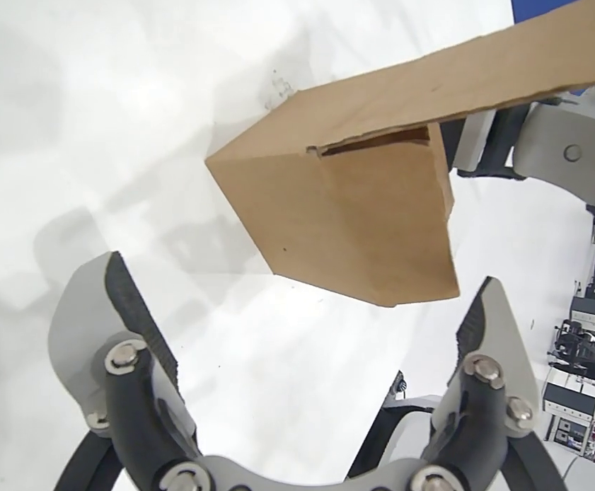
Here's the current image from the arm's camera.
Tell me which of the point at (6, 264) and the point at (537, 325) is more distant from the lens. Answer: The point at (537, 325)
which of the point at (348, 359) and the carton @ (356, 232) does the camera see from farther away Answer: The point at (348, 359)
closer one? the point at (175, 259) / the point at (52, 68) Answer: The point at (52, 68)
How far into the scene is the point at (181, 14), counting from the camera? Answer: Approx. 15.6 cm
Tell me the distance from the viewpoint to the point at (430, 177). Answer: Approx. 10.3 cm
